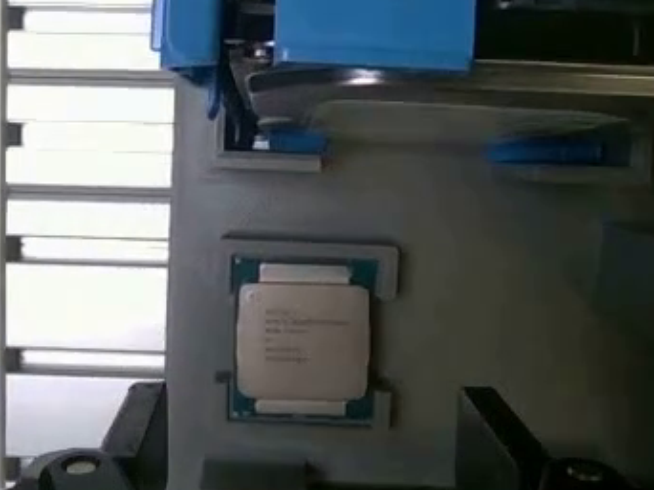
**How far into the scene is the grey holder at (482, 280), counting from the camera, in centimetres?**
25.9 cm

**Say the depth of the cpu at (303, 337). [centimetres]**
24.4 cm

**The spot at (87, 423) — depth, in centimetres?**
26.4 cm

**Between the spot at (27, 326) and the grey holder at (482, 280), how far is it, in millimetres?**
158 mm

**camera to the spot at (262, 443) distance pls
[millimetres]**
258 mm

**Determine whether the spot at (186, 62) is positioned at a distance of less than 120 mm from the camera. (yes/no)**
yes

